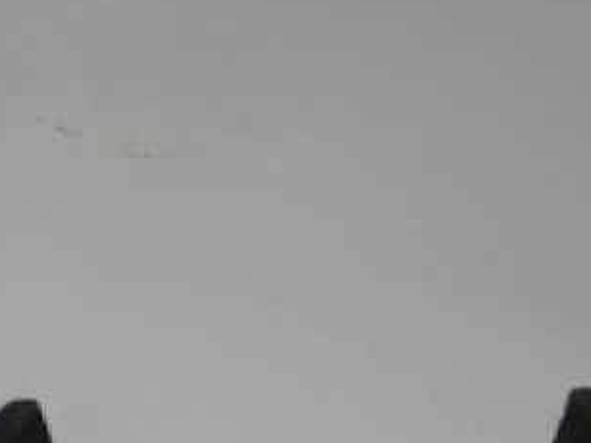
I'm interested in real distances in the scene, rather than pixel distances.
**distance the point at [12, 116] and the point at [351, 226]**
171 mm

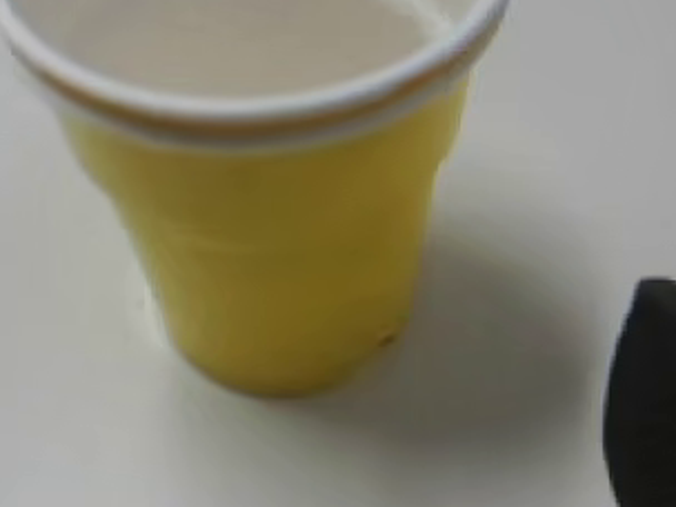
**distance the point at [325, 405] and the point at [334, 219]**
56 mm

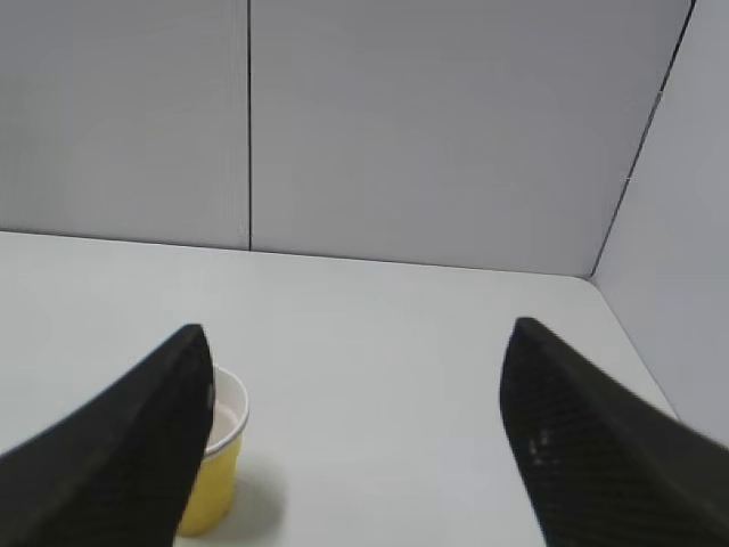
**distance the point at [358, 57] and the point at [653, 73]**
272 mm

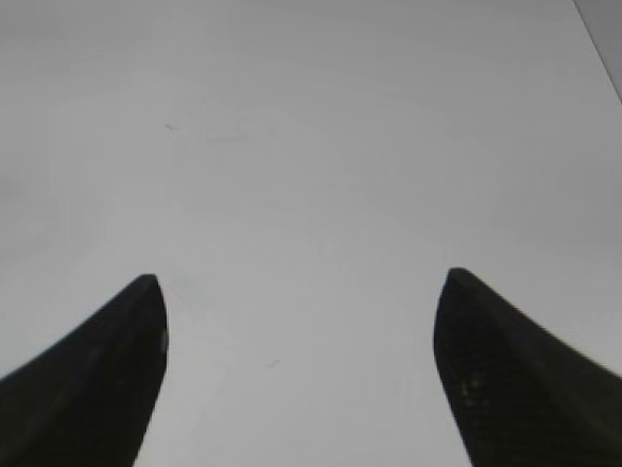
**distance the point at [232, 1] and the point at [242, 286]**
346 mm

